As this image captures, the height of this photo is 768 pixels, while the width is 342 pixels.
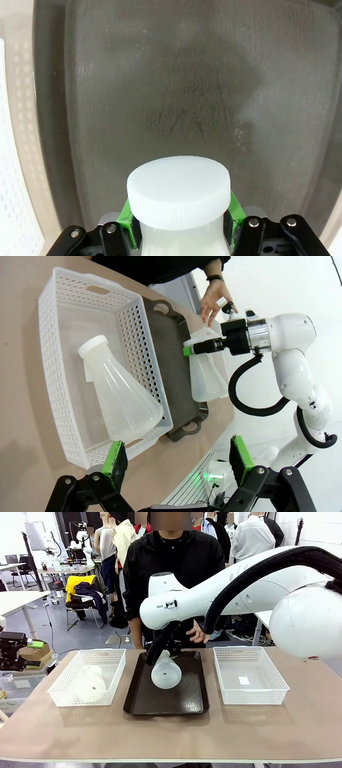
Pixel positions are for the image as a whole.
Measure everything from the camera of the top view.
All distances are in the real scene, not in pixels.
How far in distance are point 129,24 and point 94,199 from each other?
174 mm

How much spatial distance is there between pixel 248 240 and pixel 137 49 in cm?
15.5

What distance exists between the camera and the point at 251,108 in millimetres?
188

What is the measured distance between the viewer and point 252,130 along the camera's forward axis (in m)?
0.194

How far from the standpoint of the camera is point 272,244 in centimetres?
9.3

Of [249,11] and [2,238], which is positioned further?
[2,238]

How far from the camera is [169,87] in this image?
18.8cm

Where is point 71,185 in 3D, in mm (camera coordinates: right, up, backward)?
(-100, -57, -217)

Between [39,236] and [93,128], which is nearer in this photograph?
[93,128]

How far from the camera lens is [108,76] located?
188 mm

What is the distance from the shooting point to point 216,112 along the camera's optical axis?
19.2cm

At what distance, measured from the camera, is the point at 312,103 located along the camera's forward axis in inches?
7.14

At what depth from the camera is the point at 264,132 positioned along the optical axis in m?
0.194

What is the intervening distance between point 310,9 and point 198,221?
0.185 m

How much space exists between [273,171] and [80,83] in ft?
0.636

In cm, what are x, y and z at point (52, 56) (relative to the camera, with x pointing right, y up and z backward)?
(-9.7, 5.9, -16.9)

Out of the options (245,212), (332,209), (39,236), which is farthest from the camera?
(39,236)
